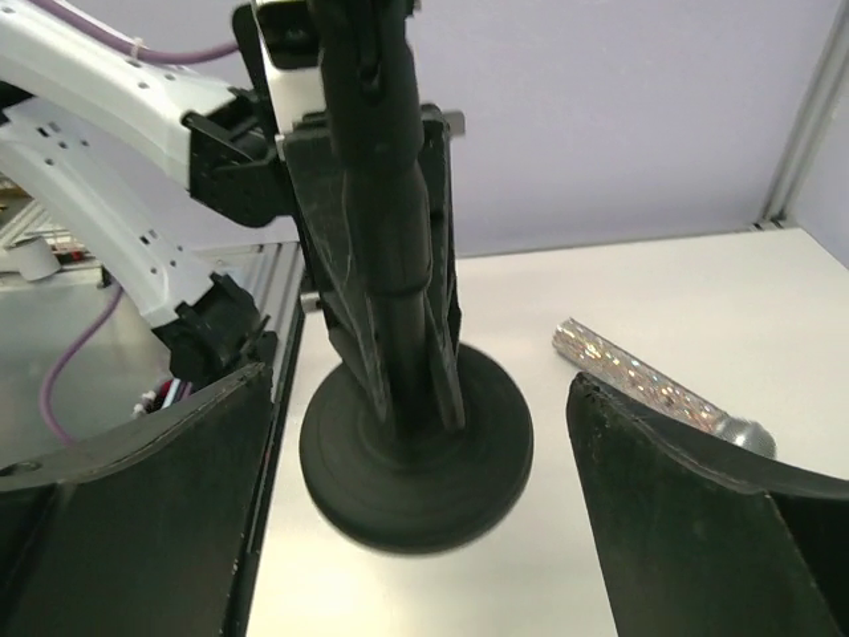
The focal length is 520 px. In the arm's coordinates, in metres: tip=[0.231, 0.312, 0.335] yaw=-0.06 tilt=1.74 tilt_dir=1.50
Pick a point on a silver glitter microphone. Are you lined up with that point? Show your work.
Silver glitter microphone: pixel (585, 348)
Where the gripper would land if lowered vertically: (431, 533)
Offset right in the picture ≈ 0.156 m
Offset up in the picture ≈ 0.296 m
Picture right, in the arm's axes = (cos(yaw), sin(yaw)) = (cos(-0.06), sin(-0.06)) = (0.998, -0.060)
Picture up, in the arm's axes = (-sin(yaw), cos(yaw)) = (0.060, 0.998)
Move = offset right × picture right + offset up × picture up = 0.156 × (0.998, -0.060) + 0.296 × (0.060, 0.998) = (0.173, 0.286) m
Target = tip + move = (0.231, 0.312) + (0.173, 0.286) = (0.404, 0.598) m
Distance to move = √(0.173² + 0.286²) = 0.334 m
Lined up (within 0.02 m)? 0.334 ≥ 0.02, so no
